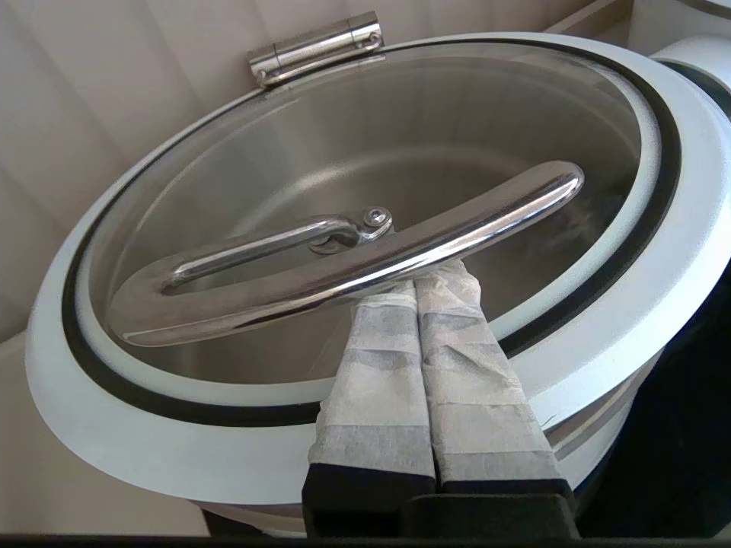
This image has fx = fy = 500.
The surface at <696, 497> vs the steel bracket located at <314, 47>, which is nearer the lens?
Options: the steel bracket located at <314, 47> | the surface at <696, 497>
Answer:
the surface at <696, 497>
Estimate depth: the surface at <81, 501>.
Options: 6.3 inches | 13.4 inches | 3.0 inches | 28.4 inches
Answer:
13.4 inches
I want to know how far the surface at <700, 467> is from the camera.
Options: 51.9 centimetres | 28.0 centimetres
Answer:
28.0 centimetres
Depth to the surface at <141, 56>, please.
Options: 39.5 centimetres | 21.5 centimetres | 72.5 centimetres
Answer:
39.5 centimetres
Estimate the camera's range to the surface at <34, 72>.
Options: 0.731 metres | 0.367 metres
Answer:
0.367 metres
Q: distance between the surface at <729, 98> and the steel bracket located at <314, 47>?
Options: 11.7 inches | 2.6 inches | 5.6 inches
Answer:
11.7 inches
